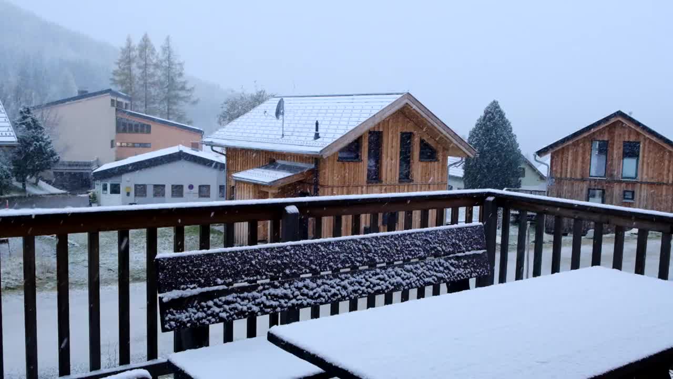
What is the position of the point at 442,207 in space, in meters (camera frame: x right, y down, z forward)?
(0.62, 0.10, 3.67)

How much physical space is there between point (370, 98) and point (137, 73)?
42119mm

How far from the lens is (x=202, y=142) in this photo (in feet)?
66.2

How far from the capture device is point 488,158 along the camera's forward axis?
2772 cm

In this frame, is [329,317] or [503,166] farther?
[503,166]

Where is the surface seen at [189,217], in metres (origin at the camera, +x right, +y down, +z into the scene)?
(-0.62, 0.12, 2.62)

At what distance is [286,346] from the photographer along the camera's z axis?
1.58 m

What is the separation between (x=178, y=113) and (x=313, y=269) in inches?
2164

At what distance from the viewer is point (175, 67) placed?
55.0 meters

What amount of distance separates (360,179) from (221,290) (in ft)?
47.7

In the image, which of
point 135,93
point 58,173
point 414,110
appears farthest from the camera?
point 135,93

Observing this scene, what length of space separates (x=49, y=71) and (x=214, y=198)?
55.0 m

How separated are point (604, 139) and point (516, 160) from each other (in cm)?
694

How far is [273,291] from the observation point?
239cm

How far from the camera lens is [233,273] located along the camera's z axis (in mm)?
2297

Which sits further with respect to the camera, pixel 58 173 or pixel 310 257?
pixel 58 173

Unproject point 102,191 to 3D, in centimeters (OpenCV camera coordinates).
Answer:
(-1037, 8, 2769)

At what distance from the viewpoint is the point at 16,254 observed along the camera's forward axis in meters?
17.0

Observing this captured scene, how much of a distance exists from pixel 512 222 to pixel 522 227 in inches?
867

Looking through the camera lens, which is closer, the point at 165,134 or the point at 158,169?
the point at 158,169

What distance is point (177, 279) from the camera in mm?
2164

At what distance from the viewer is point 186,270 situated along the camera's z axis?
218 cm

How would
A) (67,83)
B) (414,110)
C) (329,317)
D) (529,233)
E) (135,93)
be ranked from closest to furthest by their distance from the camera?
(329,317)
(414,110)
(529,233)
(135,93)
(67,83)
